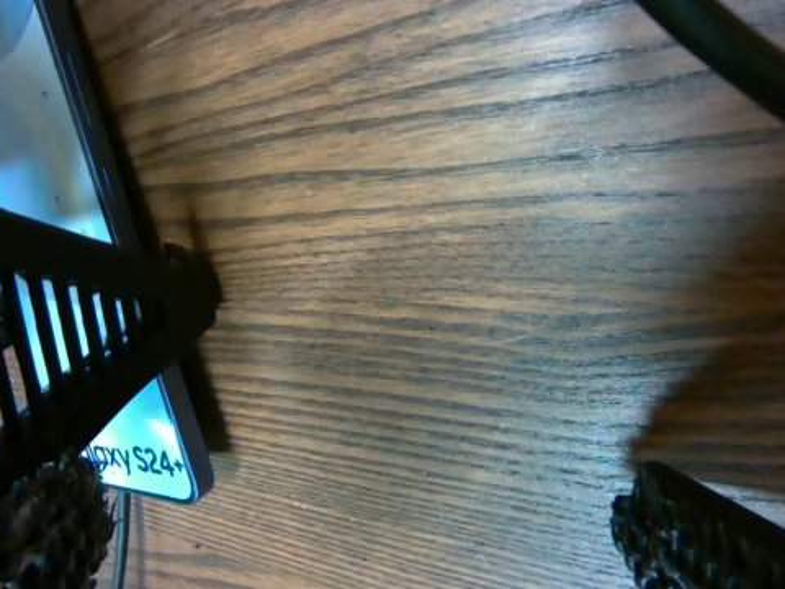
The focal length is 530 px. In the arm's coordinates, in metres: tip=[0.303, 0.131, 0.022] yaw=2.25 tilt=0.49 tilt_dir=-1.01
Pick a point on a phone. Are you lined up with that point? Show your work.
Phone: at (4, 59)
Going straight down, the gripper lands at: (442, 397)
Gap right in the picture ≈ -0.131 m
Gap up in the picture ≈ 0.074 m
Picture right, in the arm's axes = (cos(yaw), sin(yaw)) = (cos(2.25), sin(2.25)) = (-0.628, 0.778)
Picture up, in the arm's axes = (-sin(yaw), cos(yaw)) = (-0.778, -0.628)
Move = gap right × picture right + gap up × picture up = -0.131 × (-0.628, 0.778) + 0.074 × (-0.778, -0.628) = (0.025, -0.148) m
Goal = tip + move = (0.303, 0.131) + (0.025, -0.148) = (0.328, -0.017) m
Distance to move = √(0.025² + (-0.148)²) = 0.150 m
Lined up (within 0.02 m)? 0.150 ≥ 0.02, so no
